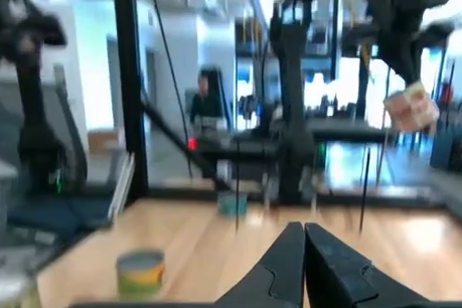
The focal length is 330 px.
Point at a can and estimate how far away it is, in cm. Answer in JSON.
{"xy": [140, 265], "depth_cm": 42.8}
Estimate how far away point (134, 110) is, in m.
0.704
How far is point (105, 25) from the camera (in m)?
3.539
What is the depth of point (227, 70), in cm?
397.6
